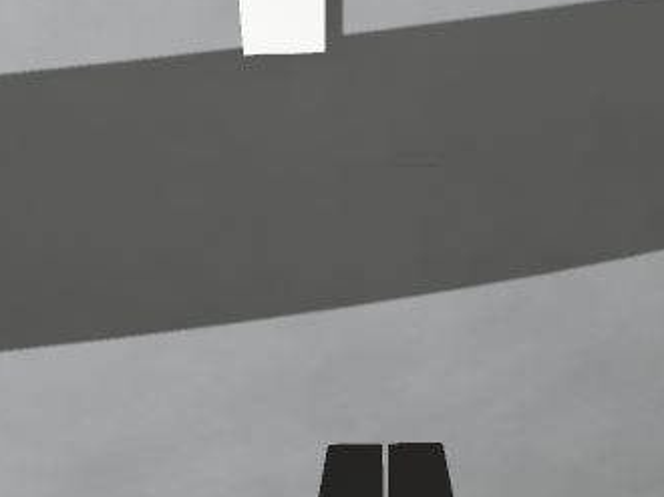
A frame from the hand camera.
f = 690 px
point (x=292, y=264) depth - 10.4 in
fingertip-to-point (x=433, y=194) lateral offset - Right by 0.7 in
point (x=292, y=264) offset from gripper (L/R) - Left by 1.4 in
